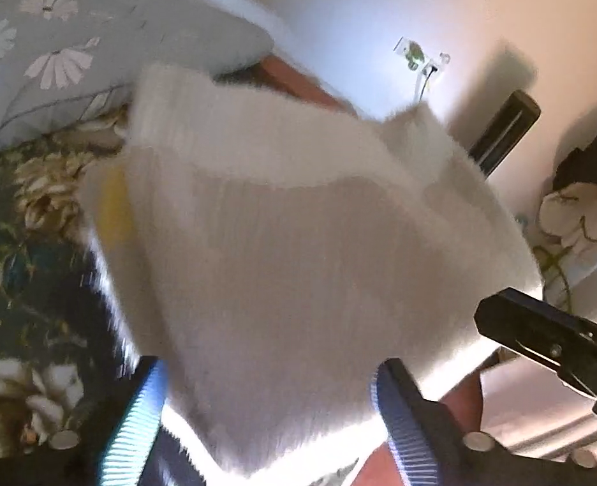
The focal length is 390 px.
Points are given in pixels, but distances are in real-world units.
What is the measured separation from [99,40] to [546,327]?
0.796m

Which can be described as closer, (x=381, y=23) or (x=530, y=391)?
(x=530, y=391)

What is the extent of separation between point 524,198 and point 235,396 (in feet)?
6.205

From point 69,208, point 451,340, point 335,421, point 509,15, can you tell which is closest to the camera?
point 335,421

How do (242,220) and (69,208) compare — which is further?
(69,208)

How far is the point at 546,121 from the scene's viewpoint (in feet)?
4.741

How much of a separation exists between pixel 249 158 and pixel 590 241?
1794mm

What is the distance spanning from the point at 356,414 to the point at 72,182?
18.75 inches

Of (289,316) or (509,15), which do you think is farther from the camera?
(509,15)

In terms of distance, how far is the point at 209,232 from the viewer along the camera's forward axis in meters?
0.167

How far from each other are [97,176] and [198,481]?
8.32 inches

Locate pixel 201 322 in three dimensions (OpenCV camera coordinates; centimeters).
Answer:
(-3.6, 3.0, 14.5)

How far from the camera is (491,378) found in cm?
106.8

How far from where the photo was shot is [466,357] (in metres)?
0.208

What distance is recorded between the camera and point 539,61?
135.1cm

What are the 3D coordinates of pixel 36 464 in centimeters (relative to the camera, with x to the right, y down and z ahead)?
(-5.9, 5.1, 6.5)

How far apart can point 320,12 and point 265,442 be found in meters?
2.033

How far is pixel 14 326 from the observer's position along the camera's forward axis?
1.070 ft

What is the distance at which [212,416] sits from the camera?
0.129 metres

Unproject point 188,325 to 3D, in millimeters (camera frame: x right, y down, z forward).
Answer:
(-41, 31, 143)

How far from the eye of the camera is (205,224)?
0.552ft

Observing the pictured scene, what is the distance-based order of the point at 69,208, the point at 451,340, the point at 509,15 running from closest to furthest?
the point at 451,340
the point at 69,208
the point at 509,15

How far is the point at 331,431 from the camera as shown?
14.2 centimetres
